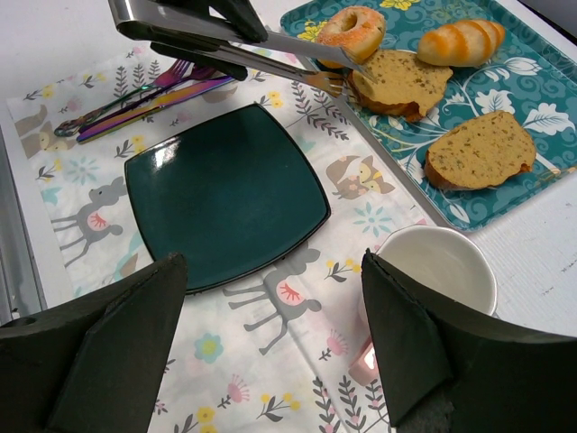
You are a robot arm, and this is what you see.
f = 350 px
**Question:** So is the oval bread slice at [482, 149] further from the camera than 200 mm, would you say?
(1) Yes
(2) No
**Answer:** 1

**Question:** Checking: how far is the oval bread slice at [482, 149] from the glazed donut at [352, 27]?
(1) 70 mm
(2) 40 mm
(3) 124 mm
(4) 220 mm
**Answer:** 4

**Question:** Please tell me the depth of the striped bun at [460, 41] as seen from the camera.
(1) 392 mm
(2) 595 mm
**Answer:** 1

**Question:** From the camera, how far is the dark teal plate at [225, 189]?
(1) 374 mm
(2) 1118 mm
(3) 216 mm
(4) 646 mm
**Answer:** 1

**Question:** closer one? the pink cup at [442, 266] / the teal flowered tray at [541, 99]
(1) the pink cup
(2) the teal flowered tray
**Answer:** 1

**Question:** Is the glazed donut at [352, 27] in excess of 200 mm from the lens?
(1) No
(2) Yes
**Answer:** 2

